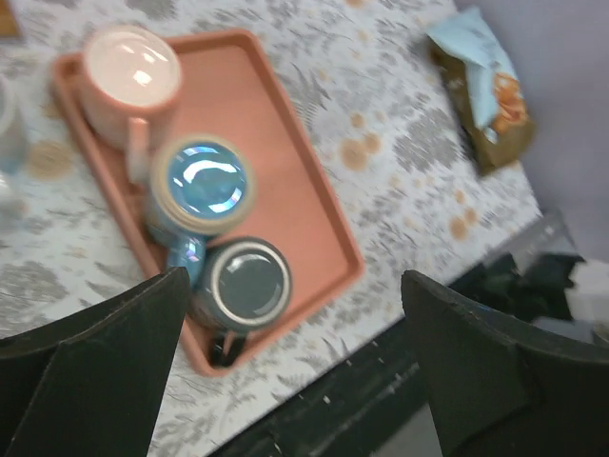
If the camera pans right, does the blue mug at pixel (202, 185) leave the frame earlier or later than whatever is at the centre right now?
earlier
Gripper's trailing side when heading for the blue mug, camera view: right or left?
right
